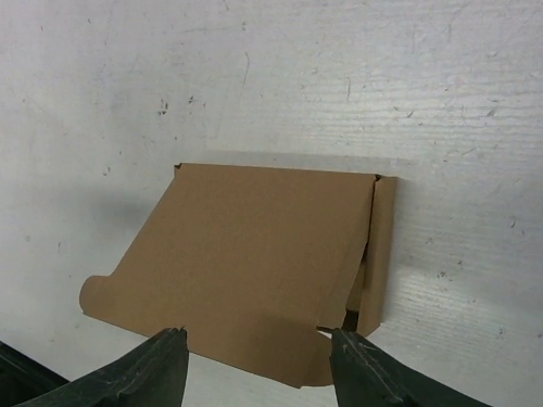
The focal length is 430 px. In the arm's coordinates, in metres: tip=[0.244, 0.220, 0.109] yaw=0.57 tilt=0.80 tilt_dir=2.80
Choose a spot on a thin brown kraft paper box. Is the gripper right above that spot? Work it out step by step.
Thin brown kraft paper box: pixel (247, 255)
Going straight down, the gripper lands at: (310, 279)
Offset right in the picture ~ -0.036 m
Offset up in the picture ~ 0.005 m
Picture right, in the arm's axes = (cos(yaw), sin(yaw)) = (cos(0.57), sin(0.57)) = (0.842, 0.540)
Picture up, in the arm's axes = (-sin(yaw), cos(yaw)) = (-0.540, 0.842)
Move = offset right * picture right + offset up * picture up = -0.036 * (0.842, 0.540) + 0.005 * (-0.540, 0.842) = (-0.033, -0.015) m
Goal = tip + move = (0.244, 0.220) + (-0.033, -0.015) = (0.211, 0.205) m
Length of the move = sqrt((-0.033)**2 + (-0.015)**2) = 0.036 m
Lined up (within 0.02 m)? 0.036 >= 0.02, so no
